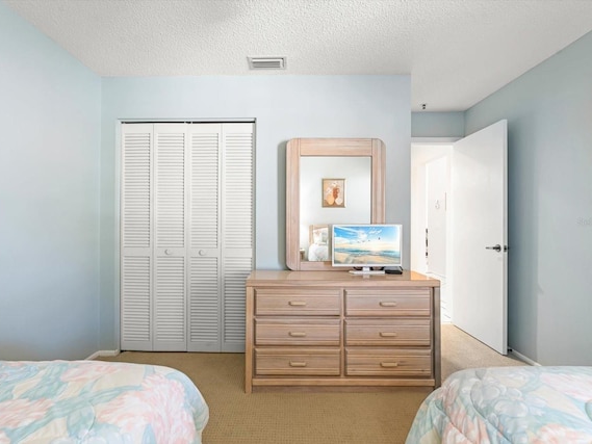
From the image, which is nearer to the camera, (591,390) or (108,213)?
(591,390)

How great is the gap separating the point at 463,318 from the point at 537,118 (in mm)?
2080

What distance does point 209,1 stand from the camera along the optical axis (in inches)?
76.7

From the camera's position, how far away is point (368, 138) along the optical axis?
9.27 feet

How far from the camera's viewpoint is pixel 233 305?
296cm

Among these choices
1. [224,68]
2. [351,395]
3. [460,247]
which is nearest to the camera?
[351,395]

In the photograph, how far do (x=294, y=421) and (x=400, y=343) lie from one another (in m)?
0.86

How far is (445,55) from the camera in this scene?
260 centimetres

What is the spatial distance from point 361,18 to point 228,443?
104 inches

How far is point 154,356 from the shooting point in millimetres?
2890

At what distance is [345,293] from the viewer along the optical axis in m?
2.29

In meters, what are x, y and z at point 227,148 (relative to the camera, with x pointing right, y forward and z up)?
(-0.62, 2.95, 0.66)

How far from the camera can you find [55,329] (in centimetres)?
236

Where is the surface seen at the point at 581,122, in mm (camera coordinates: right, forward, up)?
(2010, 2409, 705)

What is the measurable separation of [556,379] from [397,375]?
127 centimetres

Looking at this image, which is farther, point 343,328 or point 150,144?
point 150,144

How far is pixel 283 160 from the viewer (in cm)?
290

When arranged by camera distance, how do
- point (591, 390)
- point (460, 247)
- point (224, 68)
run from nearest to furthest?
point (591, 390), point (224, 68), point (460, 247)

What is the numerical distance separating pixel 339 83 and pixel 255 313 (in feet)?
6.72

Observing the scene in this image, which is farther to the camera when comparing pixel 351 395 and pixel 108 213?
pixel 108 213

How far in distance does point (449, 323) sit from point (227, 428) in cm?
296

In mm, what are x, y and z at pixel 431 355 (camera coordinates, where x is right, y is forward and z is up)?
(923, 2298, -913)

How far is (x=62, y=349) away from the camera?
7.99 feet
